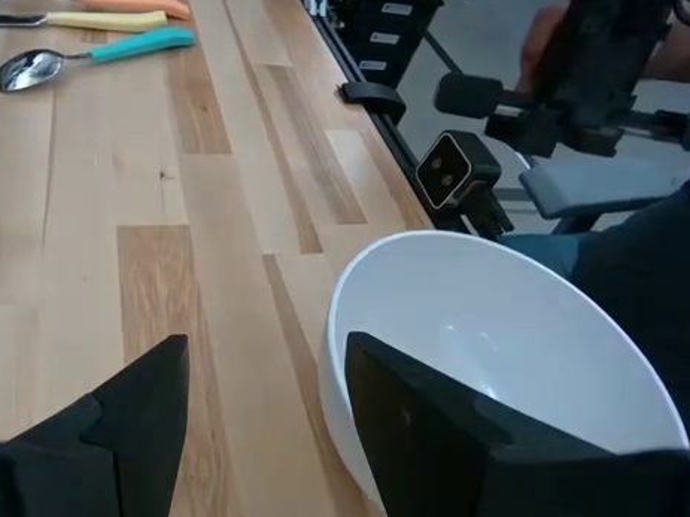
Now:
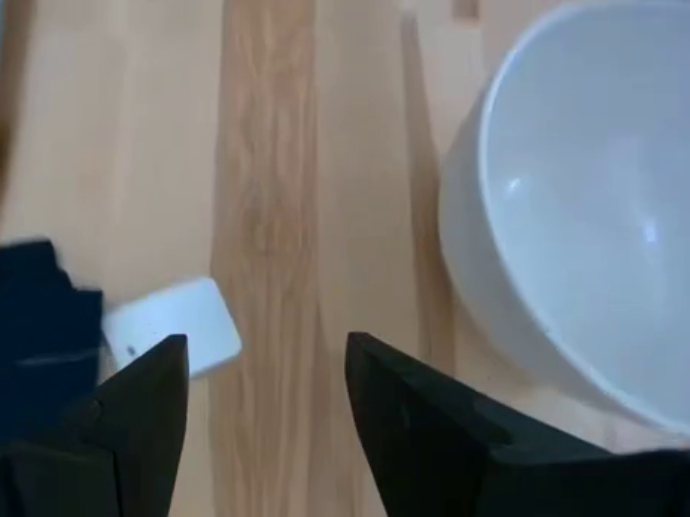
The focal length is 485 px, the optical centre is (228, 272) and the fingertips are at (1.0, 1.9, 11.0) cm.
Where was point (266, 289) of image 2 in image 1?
[190, 515]
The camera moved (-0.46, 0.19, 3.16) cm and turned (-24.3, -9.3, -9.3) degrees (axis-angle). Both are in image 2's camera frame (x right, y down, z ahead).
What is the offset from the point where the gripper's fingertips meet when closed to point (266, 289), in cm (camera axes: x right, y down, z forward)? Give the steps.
Match in image 1: (190, 515)
Lens distortion: small
Without the rotation = (190, 515) rotated by (24.3, 9.3, 9.3) degrees = (251, 290)
Disparity in x = 251 − 266 = -15 px
Pixels from centre = 251 − 228 = 23 px
Depth = (focal length × move right − pixels from centre × move ahead) / disparity = (485 × (-0.46) − 23 × 3.16) / (-15) = (-223.1 − 72.68) / (-15) = -295.78 / (-15) = 19.7 cm
Right of the camera = (x − centre x) × depth / focal length = (266 − 228) × 19.7 / 485 = 1.5 cm
Down from the camera = (y − centre y) × depth / focal length = (289 − 272) × 19.7 / 485 = 0.7 cm
From the fingertips = (right, down, depth) − fingertips = (1.5, 0.7, 19.7) − (1.0, 1.9, 11.0) = (0.5, -1.2, 8.7) cm
Would closing now pinch that exact spot? no
